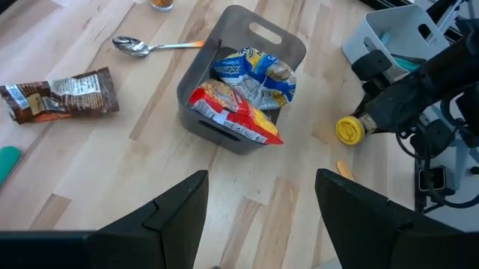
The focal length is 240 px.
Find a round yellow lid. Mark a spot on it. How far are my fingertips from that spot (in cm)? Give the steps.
Where the fingertips would meet: pixel (264, 179), depth ≈ 11.0 cm
Round yellow lid: pixel (349, 128), depth ≈ 40.9 cm
Forward = object depth - fingertip depth = 40.9 - 11.0 = 29.9 cm
Right of the fingertips ≈ 17.3 cm
Down from the fingertips ≈ -3.4 cm
Total distance = √(forward² + right² + down²) = √(29.9² + 17.3² + (-3.4)²) = 34.7 cm
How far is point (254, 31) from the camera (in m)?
0.392
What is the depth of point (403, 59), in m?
0.542
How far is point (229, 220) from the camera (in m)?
0.333
